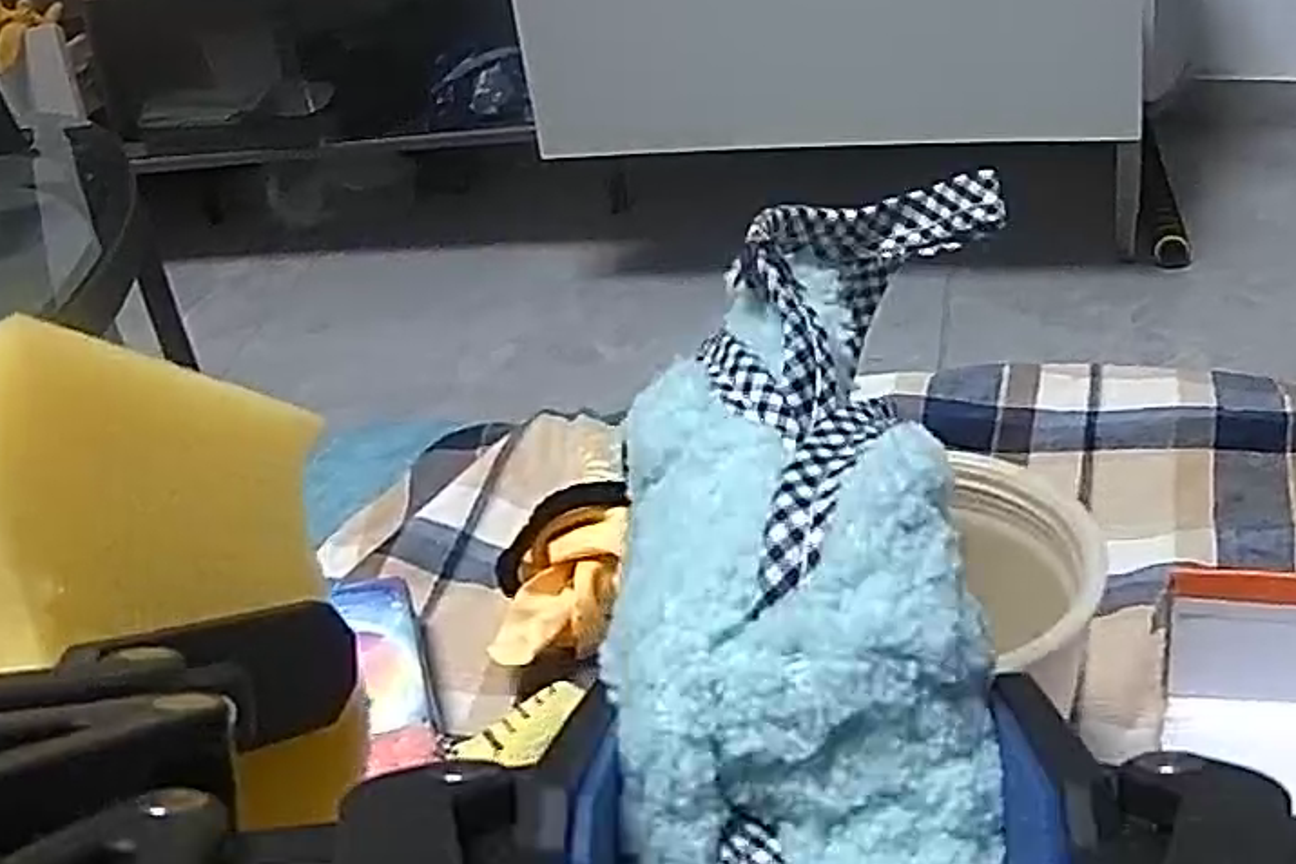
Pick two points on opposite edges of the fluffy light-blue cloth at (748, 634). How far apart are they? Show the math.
Real size ≈ 3.6 cm
Edge pixels: (610, 639), (985, 626)
Apparent size = √((985 - 610)² + (639 - 626)²) = 375 px
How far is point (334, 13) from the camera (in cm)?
146.9
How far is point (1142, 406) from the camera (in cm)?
51.7
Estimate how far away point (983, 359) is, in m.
1.300
